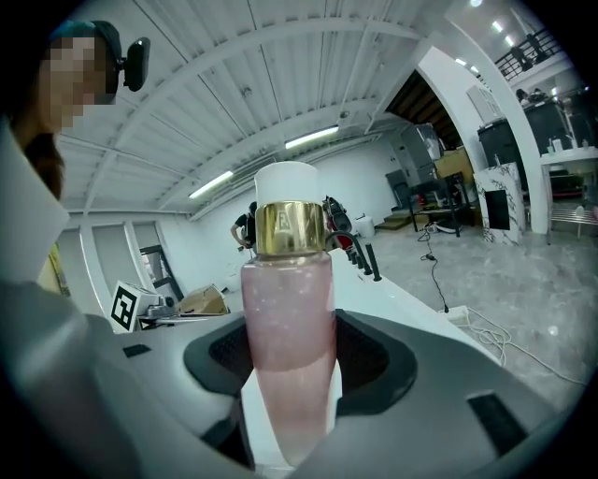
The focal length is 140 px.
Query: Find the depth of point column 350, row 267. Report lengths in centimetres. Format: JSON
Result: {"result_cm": 94.9}
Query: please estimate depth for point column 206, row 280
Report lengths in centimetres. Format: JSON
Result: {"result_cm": 346.1}
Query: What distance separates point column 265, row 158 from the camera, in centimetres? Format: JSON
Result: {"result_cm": 285.7}
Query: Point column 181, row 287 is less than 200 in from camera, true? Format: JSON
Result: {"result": true}
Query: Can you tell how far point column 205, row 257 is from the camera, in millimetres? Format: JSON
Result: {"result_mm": 3710}
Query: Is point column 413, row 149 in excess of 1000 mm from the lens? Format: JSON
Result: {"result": true}
